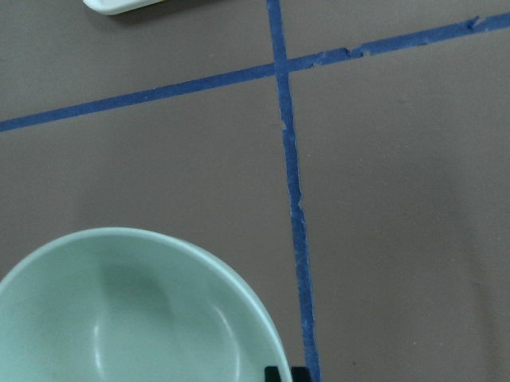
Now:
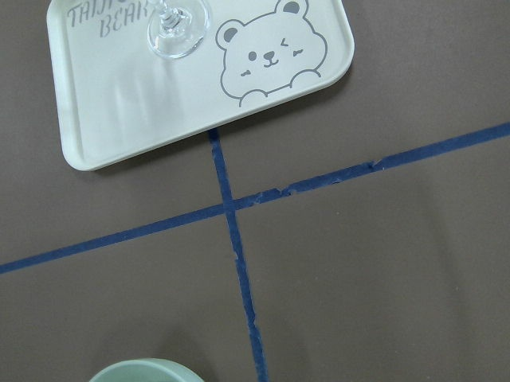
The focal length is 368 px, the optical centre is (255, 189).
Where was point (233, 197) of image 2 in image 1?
[288, 56]
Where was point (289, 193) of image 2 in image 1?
[361, 54]
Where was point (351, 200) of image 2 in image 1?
[439, 65]
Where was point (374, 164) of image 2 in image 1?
[475, 24]
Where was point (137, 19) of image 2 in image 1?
out of view
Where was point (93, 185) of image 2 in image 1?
[112, 34]
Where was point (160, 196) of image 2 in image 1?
[195, 52]
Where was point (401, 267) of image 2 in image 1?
[492, 149]
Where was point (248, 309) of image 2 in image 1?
[292, 189]
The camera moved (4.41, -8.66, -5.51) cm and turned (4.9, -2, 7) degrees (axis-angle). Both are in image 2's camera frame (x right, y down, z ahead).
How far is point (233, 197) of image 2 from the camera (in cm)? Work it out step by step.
In image 1: (288, 56)
Lens distortion: small
Corrected for the turn = (288, 56) rotated by (-4.9, 2, -7) degrees = (286, 87)
Shift in y = 87 - 197 = -110 px
Pixels from centre = 87 - 189 = -102 px
Depth = (focal length * move down - pixels from centre * move ahead) / shift = (368 * (-8.66) - (-102) * (-5.51)) / (-110) = (-3186.88 - 562.02) / (-110) = -3748.9 / (-110) = 34.1 cm
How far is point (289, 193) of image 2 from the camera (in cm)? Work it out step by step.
In image 1: (361, 54)
Lens distortion: small
Corrected for the turn = (361, 54) rotated by (-4.9, 2, -7) degrees = (357, 75)
Shift in y = 75 - 193 = -118 px
Pixels from centre = 75 - 189 = -114 px
Depth = (focal length * move down - pixels from centre * move ahead) / shift = (368 * (-8.66) - (-114) * (-5.51)) / (-118) = (-3186.88 - 628.14) / (-118) = -3815.02 / (-118) = 32.3 cm
